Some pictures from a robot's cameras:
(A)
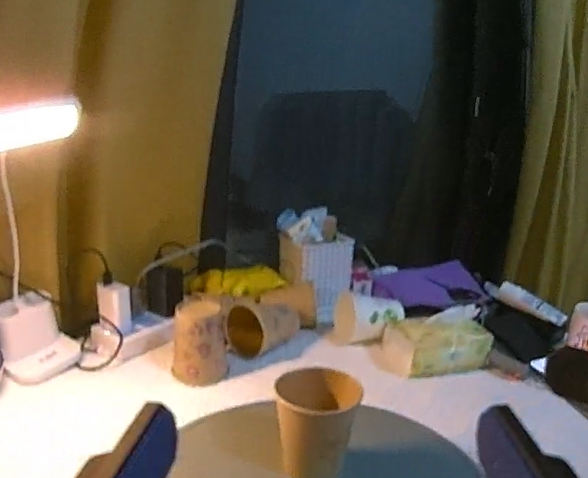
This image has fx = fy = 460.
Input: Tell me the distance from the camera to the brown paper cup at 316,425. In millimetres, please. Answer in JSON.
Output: {"answer_mm": 319}
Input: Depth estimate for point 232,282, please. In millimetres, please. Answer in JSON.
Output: {"answer_mm": 678}
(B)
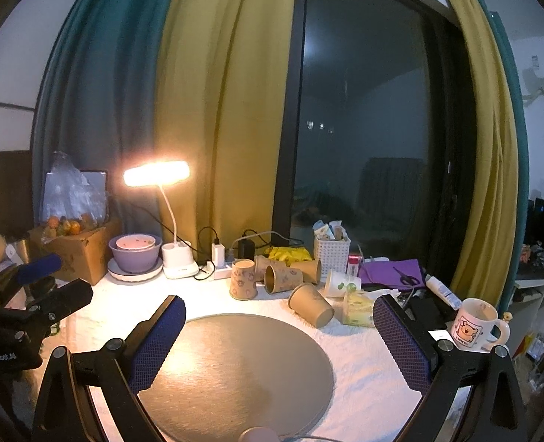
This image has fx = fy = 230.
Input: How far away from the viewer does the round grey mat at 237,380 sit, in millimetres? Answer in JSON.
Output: {"answer_mm": 281}
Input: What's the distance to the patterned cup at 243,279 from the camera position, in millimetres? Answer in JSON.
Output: {"answer_mm": 518}
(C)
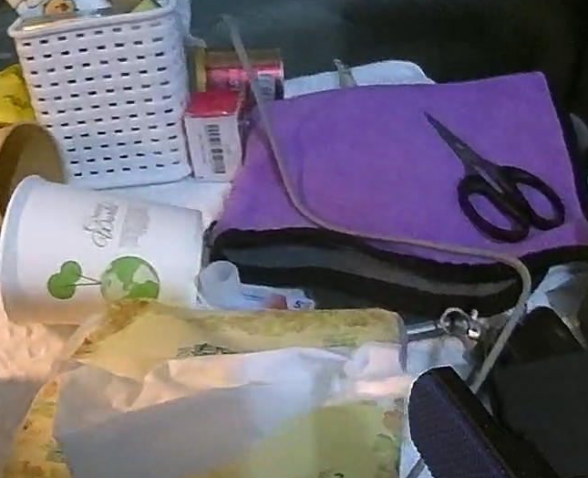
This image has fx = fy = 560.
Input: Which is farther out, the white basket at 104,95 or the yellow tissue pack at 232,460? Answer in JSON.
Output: {"answer": "white basket"}
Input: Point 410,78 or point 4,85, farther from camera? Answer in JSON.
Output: {"answer": "point 410,78"}
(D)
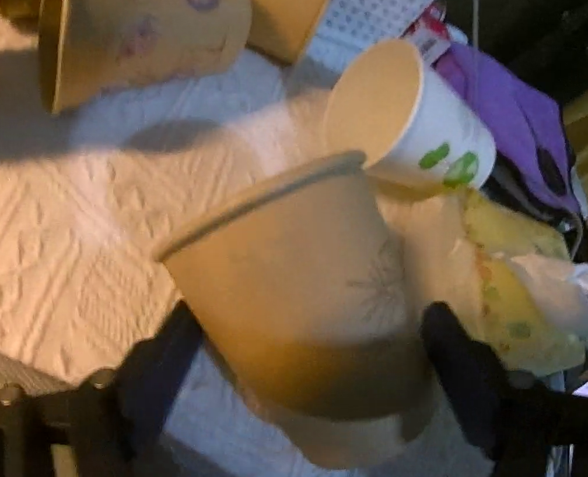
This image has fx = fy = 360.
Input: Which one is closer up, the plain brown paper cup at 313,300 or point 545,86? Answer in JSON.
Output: {"answer": "plain brown paper cup at 313,300"}
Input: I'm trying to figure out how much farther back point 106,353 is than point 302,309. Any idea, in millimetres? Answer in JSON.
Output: {"answer_mm": 25}
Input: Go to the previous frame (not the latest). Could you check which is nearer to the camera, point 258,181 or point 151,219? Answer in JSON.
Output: {"answer": "point 151,219"}
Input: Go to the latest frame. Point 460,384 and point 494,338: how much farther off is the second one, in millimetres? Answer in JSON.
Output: {"answer_mm": 42}
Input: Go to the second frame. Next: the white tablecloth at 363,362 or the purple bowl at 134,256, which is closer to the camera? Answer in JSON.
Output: {"answer": "white tablecloth"}
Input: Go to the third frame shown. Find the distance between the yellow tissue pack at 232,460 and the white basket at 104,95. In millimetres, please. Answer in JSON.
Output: {"answer_mm": 238}
